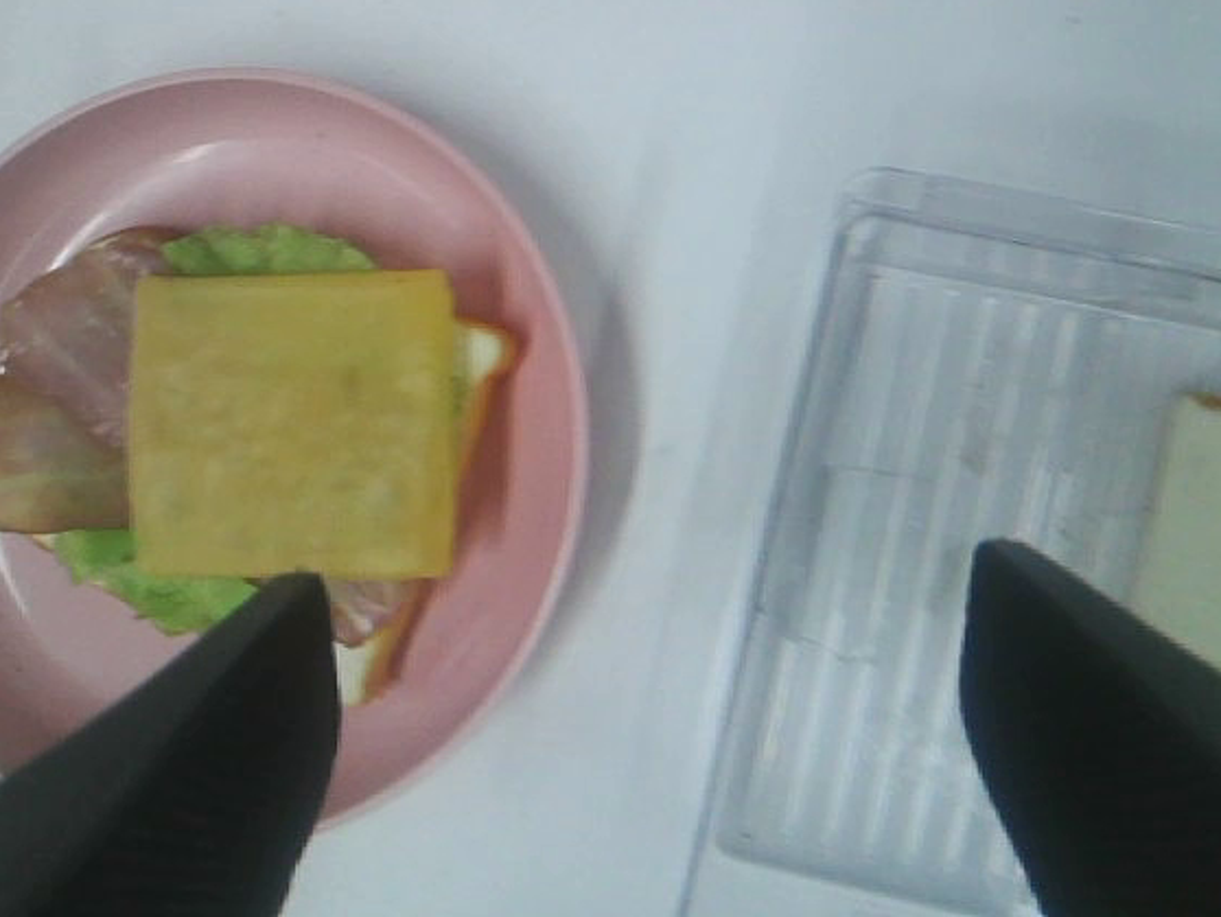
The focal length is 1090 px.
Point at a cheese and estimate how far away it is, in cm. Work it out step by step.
Pixel: (289, 414)
Edges: (130, 425), (451, 425)
Size in the image = 451 - 130 = 321 px
Real size ~ 8.3 cm
Depth = focal length * real size / size in the image = 1090 * 8.3 / 321 = 28.2 cm
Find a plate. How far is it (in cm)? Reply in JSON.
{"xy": [31, 653], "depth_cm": 32.1}
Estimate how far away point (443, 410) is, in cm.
28.7
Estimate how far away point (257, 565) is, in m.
0.283
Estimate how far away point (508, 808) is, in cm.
32.0
